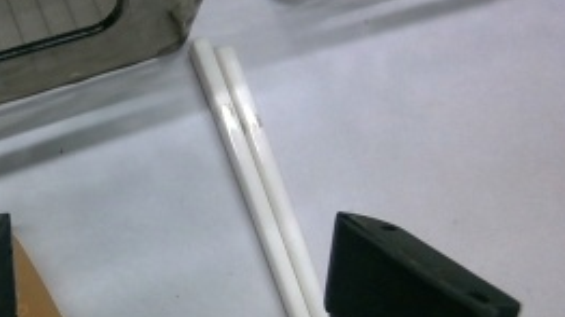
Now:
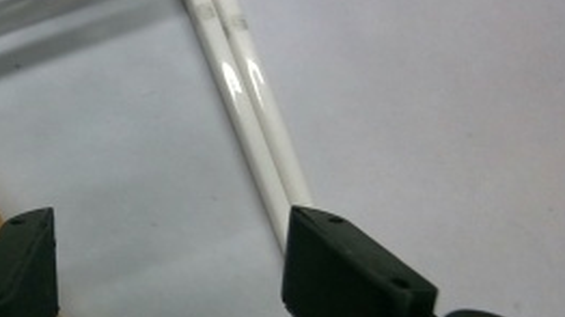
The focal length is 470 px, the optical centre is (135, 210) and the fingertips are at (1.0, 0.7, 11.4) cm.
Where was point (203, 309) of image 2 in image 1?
out of view
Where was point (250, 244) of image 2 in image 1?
[263, 316]
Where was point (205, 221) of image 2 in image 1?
[223, 293]
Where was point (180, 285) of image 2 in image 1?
out of view
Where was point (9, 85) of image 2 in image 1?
[54, 168]
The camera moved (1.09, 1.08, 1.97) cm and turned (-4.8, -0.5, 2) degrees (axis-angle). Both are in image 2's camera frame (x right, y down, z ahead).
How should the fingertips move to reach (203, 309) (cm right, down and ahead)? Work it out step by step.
Match in image 1: out of view, so can't triangulate
Depth ≈ 13.9 cm
Right of the camera = (x − centre x) × depth / focal length = (203 − 135) × 13.9 / 470 = 2.0 cm
Down from the camera = (y − centre y) × depth / focal length = (309 − 210) × 13.9 / 470 = 2.9 cm
Offset = (right, down, depth) − fingertips = (2.0, 2.9, 13.9) − (1.0, 0.7, 11.4) = (1.0, 2.2, 2.5) cm
Would the fingertips close on that exact spot? no
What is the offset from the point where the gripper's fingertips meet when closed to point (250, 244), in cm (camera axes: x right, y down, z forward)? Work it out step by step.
Match in image 1: (263, 316)
Lens distortion: small
With the camera's turn undone = (263, 316) rotated by (4.8, 0.5, -2) degrees = (268, 271)
Shift in y = 271 − 244 = 27 px
Pixels from centre = 271 − 210 = 61 px
Depth = (focal length × move down − pixels from centre × move ahead) / shift = (470 × 1.08 − 61 × 1.97) / 27 = (507.6 − 120.17) / 27 = 387.43 / 27 = 14.3 cm
Right of the camera = (x − centre x) × depth / focal length = (250 − 135) × 14.3 / 470 = 3.5 cm
Down from the camera = (y − centre y) × depth / focal length = (244 − 210) × 14.3 / 470 = 1.0 cm
Offset = (right, down, depth) − fingertips = (3.5, 1.0, 14.3) − (1.0, 0.7, 11.4) = (2.5, 0.3, 2.9) cm
Would the fingertips close on that exact spot? no
